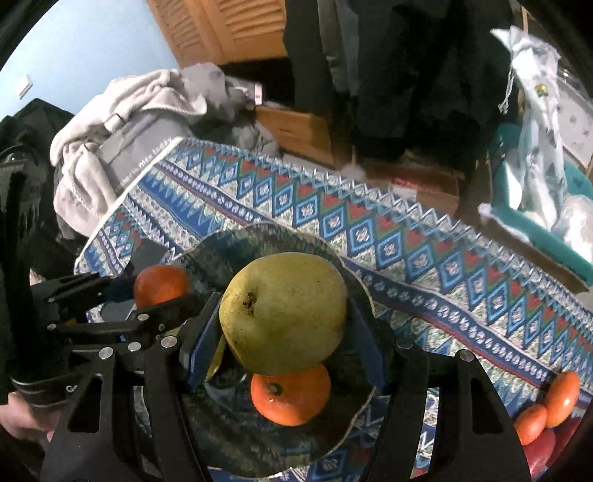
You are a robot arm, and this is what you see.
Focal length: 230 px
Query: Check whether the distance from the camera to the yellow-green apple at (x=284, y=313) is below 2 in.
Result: No
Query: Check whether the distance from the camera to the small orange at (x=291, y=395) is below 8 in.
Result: Yes
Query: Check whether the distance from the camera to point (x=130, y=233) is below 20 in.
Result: Yes
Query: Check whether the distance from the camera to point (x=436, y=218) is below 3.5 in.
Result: No
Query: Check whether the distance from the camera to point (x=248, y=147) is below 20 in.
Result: No
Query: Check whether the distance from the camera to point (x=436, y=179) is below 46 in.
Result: Yes
